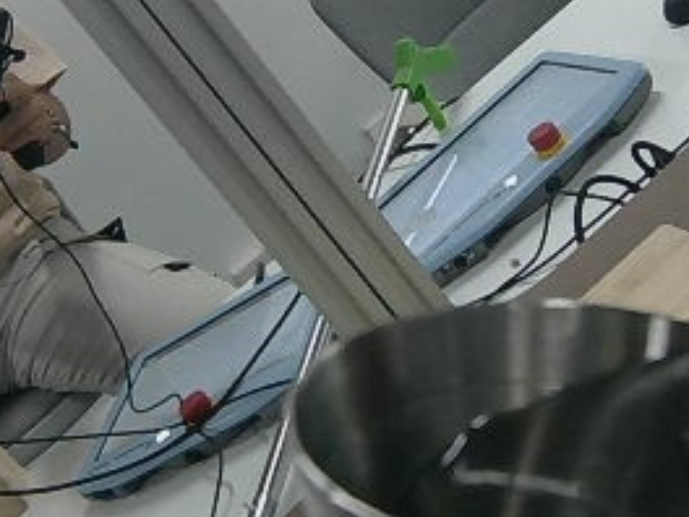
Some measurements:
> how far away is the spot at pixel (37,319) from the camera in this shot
Its depth is about 163.3 centimeters.
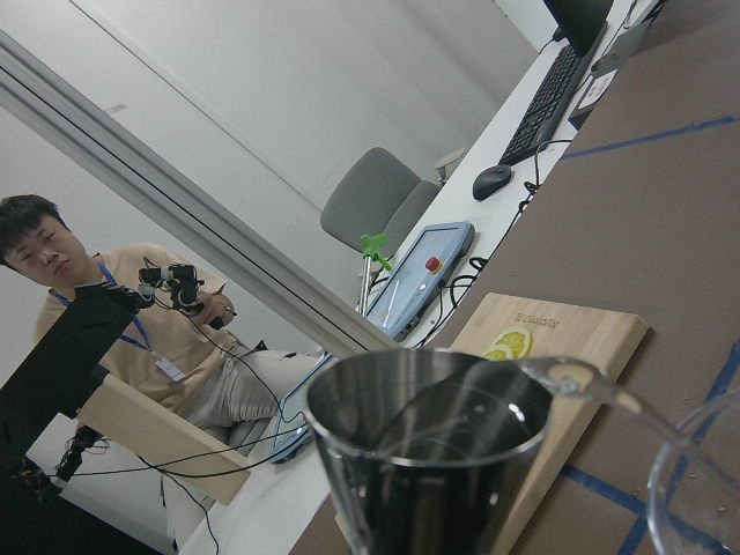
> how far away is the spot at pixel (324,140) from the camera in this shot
Its depth is about 268.7 centimeters.
